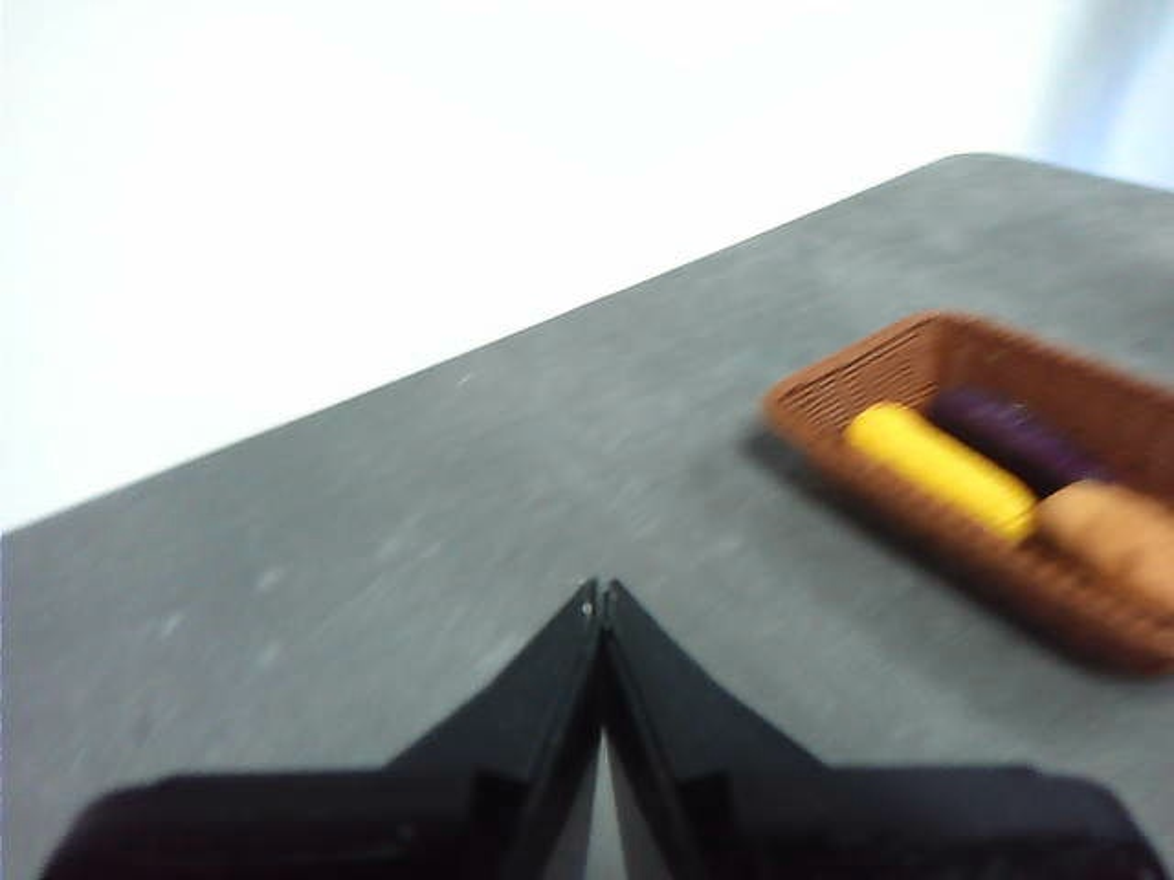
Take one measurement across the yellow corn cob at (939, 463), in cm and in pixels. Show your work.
True size ~ 13.1 cm
Edge pixels: (859, 414), (1033, 521)
Size in pixels = sqrt((1033 - 859)**2 + (521 - 414)**2) = 204 px
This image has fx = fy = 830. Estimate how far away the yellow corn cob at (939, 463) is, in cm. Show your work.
Depth = focal length * true size / size in pixels = 830 * 13.1 / 204 = 53.3 cm
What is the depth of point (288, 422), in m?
0.725
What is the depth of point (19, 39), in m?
0.506
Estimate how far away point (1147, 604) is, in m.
0.401
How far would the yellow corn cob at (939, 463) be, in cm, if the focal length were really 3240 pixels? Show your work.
Depth = focal length * true size / size in pixels = 3240 * 13.1 / 204 = 208.1 cm
